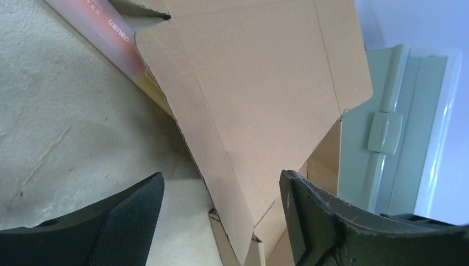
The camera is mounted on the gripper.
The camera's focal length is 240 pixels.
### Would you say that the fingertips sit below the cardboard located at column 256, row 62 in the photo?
yes

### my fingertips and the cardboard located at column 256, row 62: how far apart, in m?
0.124 m

